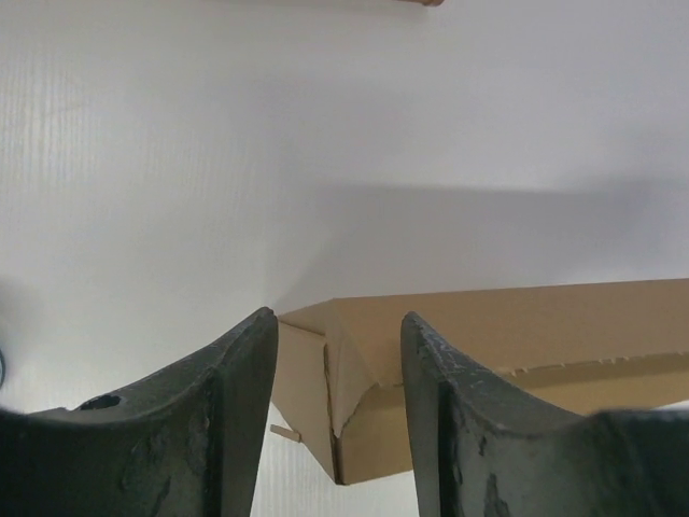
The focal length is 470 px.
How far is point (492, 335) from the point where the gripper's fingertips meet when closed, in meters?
0.072

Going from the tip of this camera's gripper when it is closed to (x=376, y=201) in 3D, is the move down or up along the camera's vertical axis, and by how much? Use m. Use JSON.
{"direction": "up", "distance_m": 0.067}

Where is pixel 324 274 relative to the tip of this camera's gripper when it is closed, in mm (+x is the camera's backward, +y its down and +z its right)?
(-233, -6, -14)

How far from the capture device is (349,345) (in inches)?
6.67

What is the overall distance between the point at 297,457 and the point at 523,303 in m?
0.241

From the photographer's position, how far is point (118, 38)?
34.2 centimetres

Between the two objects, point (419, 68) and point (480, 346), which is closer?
point (480, 346)

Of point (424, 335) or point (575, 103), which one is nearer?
point (424, 335)

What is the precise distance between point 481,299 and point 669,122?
1.542 feet

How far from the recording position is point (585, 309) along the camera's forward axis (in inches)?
8.41

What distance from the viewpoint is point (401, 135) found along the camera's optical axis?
1.342 feet

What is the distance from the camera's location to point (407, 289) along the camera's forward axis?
40.5 cm

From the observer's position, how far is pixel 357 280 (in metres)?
0.391

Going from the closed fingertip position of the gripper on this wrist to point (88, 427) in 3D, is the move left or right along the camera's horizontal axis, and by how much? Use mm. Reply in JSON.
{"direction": "left", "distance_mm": 23}

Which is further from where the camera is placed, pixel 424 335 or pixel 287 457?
pixel 287 457

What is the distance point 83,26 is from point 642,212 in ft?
1.805

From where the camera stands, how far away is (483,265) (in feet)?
1.408

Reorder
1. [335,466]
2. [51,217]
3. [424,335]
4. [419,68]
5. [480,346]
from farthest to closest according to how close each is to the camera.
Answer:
1. [419,68]
2. [51,217]
3. [335,466]
4. [480,346]
5. [424,335]

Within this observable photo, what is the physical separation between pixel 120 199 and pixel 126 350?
0.355 ft

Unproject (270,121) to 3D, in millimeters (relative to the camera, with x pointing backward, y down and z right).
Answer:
(-374, -110, -59)

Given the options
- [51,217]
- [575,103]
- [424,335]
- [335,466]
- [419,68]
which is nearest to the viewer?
[424,335]

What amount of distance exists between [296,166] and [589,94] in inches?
12.94

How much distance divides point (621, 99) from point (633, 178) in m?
0.087

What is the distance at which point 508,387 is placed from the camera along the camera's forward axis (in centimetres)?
8.5

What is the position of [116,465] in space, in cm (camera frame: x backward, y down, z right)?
(-5.2, 2.3, -2.5)

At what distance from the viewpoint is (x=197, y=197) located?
13.95 inches

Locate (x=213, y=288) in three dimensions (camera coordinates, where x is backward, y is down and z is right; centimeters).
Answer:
(-35.5, 2.3, -9.9)
